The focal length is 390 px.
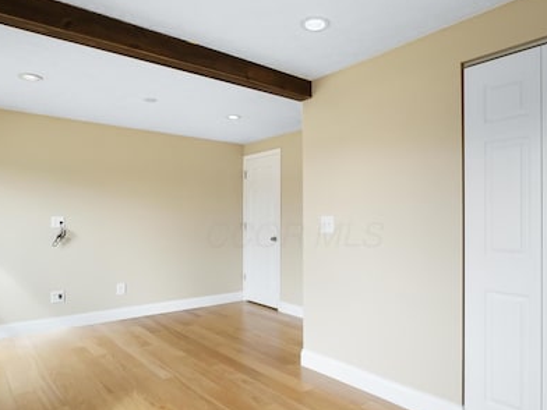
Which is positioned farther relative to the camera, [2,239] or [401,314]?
[2,239]

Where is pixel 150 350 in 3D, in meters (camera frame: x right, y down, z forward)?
(-1.15, 1.38, 3.60)

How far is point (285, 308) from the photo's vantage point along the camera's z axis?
5.03m

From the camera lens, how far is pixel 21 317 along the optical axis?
4180mm

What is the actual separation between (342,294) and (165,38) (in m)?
2.14

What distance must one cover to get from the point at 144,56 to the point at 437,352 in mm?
2568

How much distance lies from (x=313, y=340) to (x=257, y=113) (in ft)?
7.93

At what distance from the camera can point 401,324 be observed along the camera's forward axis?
2473 millimetres

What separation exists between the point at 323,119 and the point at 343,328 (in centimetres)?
166

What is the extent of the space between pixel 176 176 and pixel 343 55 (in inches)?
126

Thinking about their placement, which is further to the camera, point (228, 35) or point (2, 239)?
point (2, 239)

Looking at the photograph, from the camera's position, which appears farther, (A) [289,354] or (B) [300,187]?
(B) [300,187]

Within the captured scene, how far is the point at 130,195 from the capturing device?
4.94 m

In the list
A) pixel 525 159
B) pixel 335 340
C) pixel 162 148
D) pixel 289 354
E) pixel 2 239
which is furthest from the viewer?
pixel 162 148

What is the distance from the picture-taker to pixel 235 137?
5441 millimetres

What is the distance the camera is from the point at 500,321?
2.01m

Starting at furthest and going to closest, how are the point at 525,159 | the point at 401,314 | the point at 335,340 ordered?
the point at 335,340
the point at 401,314
the point at 525,159

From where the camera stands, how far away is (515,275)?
1.97 metres

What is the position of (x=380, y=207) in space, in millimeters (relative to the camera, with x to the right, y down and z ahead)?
(753, 22, 2661)

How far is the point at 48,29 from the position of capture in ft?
7.16

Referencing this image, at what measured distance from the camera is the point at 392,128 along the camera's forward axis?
260cm

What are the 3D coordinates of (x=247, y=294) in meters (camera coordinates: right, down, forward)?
(-0.37, 1.38, 5.77)

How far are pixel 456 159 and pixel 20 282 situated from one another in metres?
4.38
